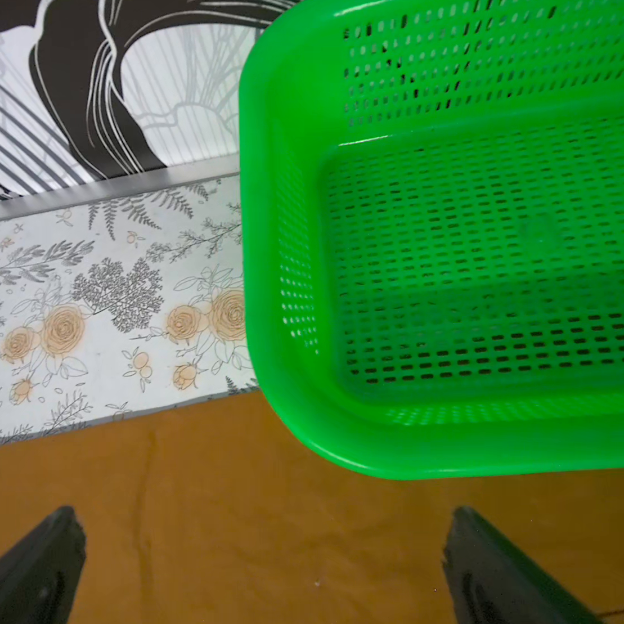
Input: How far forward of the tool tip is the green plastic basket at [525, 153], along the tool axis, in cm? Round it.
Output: 24 centimetres
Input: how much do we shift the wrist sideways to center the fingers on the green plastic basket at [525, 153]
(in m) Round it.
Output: 0.19 metres right
